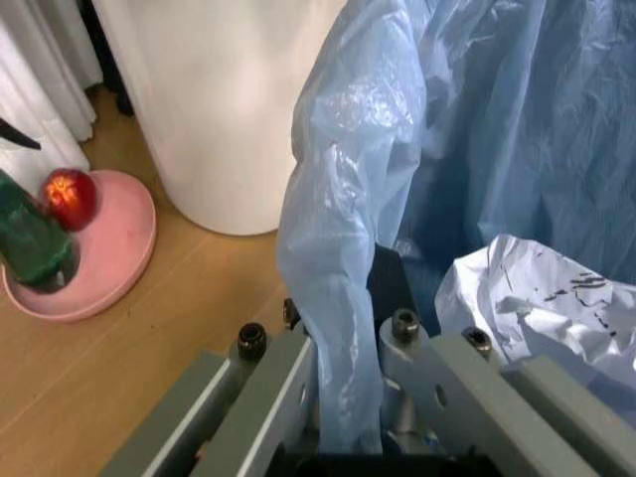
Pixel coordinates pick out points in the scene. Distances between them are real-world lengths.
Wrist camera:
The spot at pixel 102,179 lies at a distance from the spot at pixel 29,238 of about 14.6 cm.
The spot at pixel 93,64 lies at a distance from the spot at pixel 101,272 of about 35.9 cm.
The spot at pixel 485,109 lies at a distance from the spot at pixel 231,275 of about 41.6 cm.
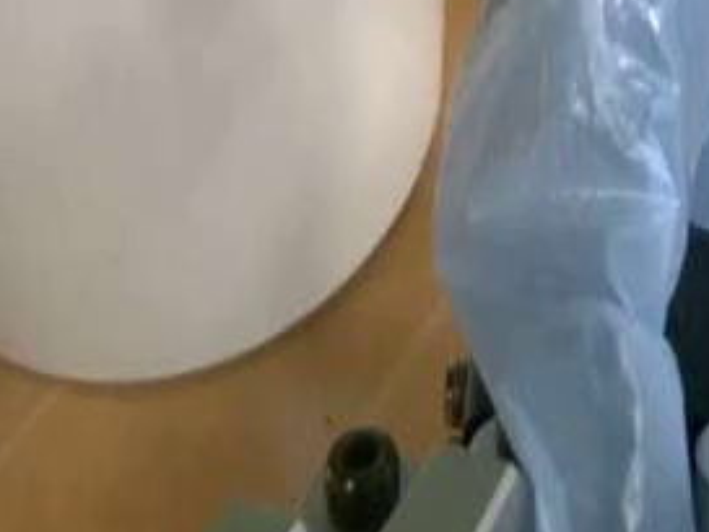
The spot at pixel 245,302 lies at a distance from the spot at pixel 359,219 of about 6.8 cm.
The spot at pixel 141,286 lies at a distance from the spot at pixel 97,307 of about 2.5 cm.
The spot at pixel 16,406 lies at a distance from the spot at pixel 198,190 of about 17.3 cm.
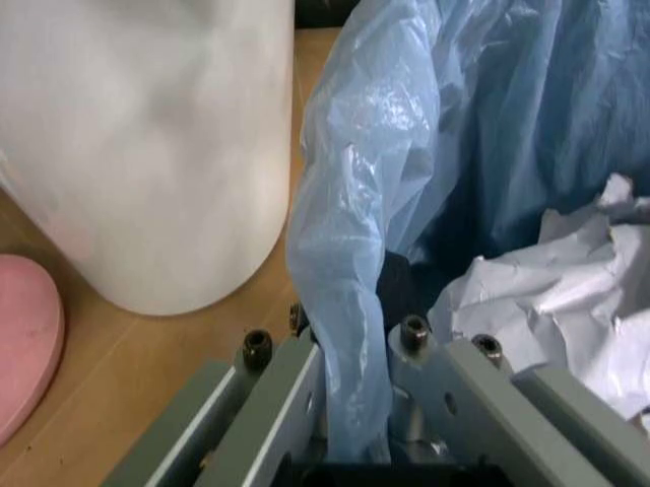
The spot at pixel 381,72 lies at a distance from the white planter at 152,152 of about 23.1 cm.
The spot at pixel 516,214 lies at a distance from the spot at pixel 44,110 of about 31.4 cm.
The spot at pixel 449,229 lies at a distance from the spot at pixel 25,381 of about 49.7 cm.
